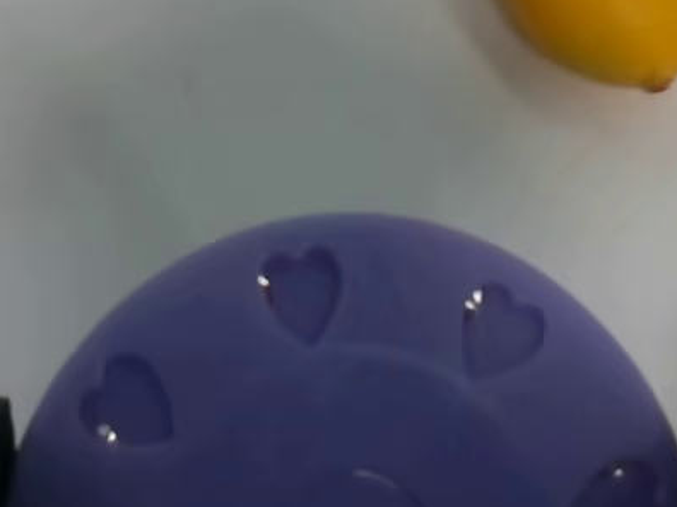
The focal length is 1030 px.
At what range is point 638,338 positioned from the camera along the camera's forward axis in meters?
0.296

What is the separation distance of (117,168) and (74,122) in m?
0.018

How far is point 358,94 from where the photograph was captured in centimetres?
30.5

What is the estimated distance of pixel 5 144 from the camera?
0.284 metres

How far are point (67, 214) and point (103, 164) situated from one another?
0.017 m

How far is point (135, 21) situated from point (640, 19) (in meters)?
0.141

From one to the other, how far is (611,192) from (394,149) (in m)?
0.065

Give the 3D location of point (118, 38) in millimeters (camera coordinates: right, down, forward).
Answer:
(-63, -62, 295)

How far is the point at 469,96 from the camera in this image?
0.307 meters

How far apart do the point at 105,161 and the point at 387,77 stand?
0.283 feet

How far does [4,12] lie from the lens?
11.52 inches

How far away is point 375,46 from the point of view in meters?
0.306

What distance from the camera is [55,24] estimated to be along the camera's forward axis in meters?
0.293

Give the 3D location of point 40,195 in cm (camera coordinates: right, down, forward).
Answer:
(-8.2, -1.6, 28.2)

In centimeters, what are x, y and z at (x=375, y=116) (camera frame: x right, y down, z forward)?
(1.1, -4.1, 30.4)

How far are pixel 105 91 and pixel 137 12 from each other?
0.026m

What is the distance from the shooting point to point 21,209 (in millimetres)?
281

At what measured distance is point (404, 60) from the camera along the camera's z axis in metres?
0.306
